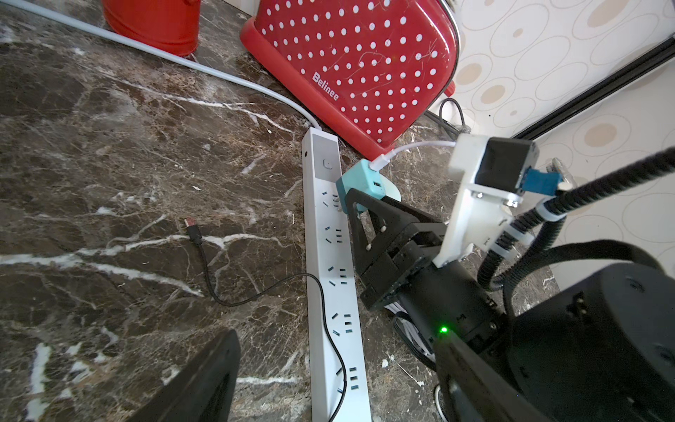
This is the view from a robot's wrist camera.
Along the approach direction, how far must the gripper still advance to reach the long white power strip? (in millimeters) Number only.
163
Is the gripper's aim off the long white power strip by no more than 28mm?
No.
